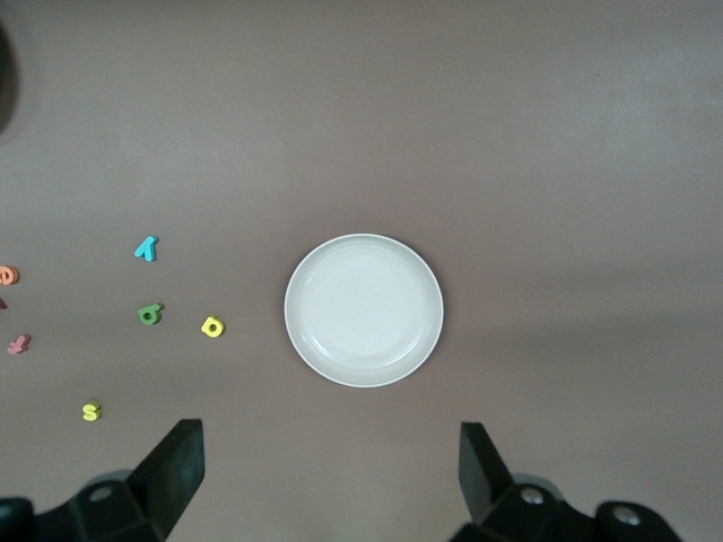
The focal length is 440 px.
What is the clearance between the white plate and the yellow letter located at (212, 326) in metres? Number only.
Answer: 0.089
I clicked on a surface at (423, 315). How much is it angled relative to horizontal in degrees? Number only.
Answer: 20
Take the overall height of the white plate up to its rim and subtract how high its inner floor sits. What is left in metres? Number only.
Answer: 0.017
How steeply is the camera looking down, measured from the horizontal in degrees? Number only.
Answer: 80
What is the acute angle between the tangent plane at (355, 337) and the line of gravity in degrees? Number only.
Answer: 88
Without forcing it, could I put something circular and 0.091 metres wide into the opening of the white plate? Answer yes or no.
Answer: yes
